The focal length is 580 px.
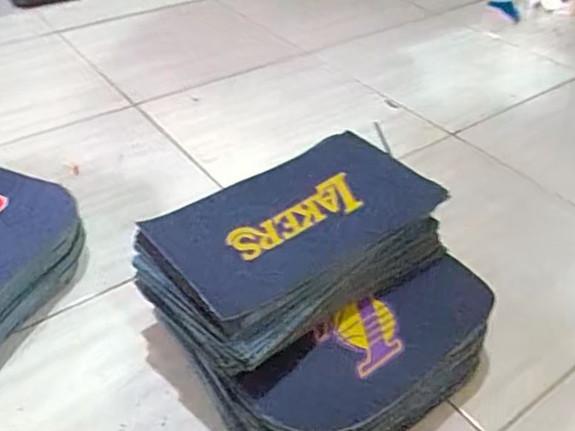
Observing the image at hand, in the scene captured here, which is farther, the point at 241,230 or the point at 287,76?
the point at 287,76

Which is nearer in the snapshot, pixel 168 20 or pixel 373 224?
pixel 373 224

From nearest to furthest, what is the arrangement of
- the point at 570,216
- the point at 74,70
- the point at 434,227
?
the point at 434,227
the point at 570,216
the point at 74,70

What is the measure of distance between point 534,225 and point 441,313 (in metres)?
0.26

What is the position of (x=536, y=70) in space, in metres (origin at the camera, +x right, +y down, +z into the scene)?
(0.468, -0.273, 1.096)

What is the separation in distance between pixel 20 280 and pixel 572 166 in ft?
2.64

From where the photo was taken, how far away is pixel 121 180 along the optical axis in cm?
86.8

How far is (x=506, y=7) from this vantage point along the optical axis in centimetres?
139.4

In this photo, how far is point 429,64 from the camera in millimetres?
1119

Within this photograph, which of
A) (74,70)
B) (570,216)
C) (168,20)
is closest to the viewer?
(570,216)

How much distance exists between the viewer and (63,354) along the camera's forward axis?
632 millimetres

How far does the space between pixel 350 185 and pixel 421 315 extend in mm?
152

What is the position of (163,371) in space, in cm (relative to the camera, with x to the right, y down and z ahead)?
(-13.4, 16.8, 62.6)

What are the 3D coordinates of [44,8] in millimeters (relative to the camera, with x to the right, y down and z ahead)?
(-534, -454, 1277)

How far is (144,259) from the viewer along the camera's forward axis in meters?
0.55

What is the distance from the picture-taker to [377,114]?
1.03 m

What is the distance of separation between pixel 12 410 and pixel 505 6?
52.57 inches

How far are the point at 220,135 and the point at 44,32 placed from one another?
0.54 metres

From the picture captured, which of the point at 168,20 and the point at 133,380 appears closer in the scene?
the point at 133,380

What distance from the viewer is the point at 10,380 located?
0.61 meters

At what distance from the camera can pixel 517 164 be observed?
3.067ft

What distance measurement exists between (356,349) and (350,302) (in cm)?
5.1

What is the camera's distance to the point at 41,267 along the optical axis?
638 mm
